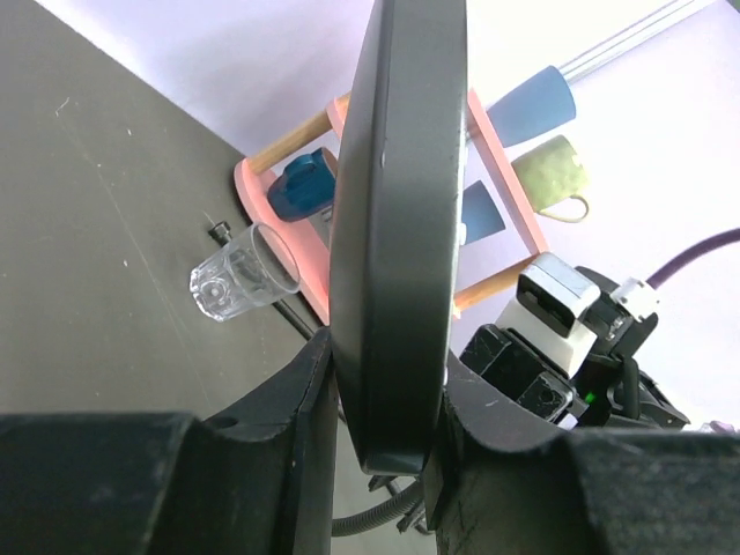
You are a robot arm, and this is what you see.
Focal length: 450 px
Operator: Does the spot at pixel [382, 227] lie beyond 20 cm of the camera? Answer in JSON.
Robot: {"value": false}
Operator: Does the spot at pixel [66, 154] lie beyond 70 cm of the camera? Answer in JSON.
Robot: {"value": false}
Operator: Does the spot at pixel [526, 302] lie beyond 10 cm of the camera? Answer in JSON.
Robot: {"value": true}
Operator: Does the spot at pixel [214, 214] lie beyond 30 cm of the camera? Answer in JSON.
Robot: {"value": true}
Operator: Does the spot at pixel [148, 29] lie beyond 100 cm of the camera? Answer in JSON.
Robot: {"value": false}
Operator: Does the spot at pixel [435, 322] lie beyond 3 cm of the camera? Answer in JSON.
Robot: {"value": true}
